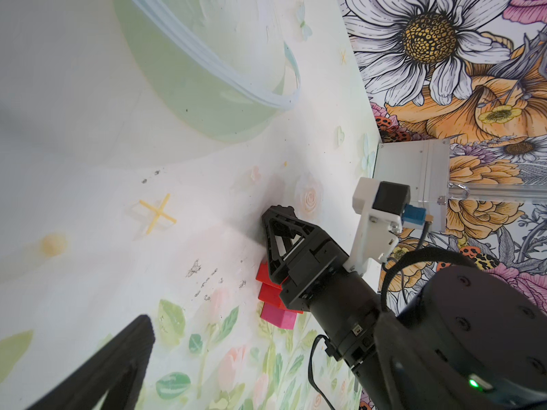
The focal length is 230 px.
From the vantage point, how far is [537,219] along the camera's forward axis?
0.699 m

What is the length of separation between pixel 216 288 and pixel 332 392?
45.2 centimetres

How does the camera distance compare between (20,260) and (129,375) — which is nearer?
(129,375)

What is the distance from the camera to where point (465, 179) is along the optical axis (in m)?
0.777

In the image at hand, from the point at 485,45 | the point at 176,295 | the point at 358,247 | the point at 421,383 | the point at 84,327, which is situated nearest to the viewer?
the point at 421,383

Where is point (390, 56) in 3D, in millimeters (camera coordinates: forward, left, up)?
(470, -239, 285)

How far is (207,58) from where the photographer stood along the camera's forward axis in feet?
0.657

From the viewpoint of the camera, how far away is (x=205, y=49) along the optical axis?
0.652 ft

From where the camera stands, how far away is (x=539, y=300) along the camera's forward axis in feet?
2.102

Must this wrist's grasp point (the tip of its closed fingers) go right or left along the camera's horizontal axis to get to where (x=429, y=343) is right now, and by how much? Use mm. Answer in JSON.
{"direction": "right", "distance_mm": 86}

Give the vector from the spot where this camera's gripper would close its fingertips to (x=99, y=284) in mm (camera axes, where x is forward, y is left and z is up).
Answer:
(53, 112, -1)

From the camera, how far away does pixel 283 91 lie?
0.961 ft

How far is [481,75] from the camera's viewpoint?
1.501ft

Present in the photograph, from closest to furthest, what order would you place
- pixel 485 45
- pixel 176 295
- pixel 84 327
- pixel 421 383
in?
1. pixel 421 383
2. pixel 84 327
3. pixel 176 295
4. pixel 485 45

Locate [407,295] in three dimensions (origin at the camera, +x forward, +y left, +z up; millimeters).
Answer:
(798, -448, -284)

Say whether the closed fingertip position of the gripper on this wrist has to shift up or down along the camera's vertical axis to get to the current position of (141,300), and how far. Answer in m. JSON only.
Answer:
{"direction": "down", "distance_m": 0.019}

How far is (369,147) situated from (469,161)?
344 mm

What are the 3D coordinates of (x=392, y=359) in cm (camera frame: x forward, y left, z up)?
(9.5, -4.7, -5.7)

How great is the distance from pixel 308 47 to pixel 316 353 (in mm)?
483

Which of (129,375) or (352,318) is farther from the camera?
(352,318)

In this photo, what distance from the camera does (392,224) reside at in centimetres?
22.2

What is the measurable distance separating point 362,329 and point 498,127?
0.648 m

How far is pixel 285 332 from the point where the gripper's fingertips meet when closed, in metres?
0.275

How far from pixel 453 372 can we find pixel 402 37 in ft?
1.741

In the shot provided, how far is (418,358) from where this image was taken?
0.081 meters

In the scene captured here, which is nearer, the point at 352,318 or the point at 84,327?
the point at 84,327

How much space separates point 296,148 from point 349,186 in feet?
0.750
